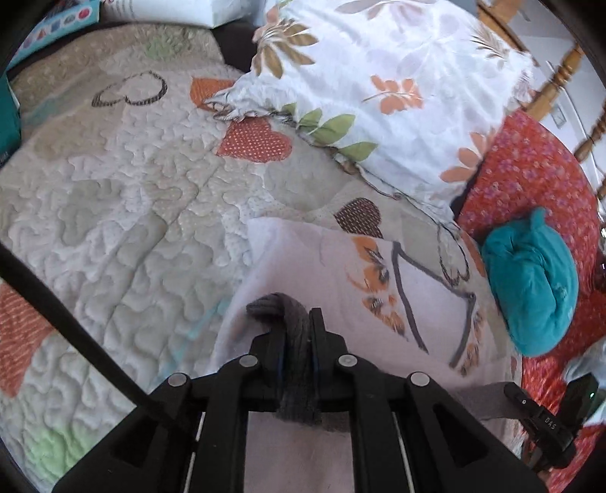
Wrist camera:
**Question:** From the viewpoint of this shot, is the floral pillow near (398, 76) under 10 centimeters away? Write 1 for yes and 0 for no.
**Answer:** 0

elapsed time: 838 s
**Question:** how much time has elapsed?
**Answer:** 838 s

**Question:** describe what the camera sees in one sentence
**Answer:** A black gripper is over a pale pink garment with grey trim and orange floral decoration, lying on a quilted cover with a floral pillow and a bundled teal cloth nearby.

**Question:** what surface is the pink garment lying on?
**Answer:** It's on a light quilted cover with heart patches.

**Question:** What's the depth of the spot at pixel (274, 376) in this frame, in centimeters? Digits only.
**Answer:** 7.1

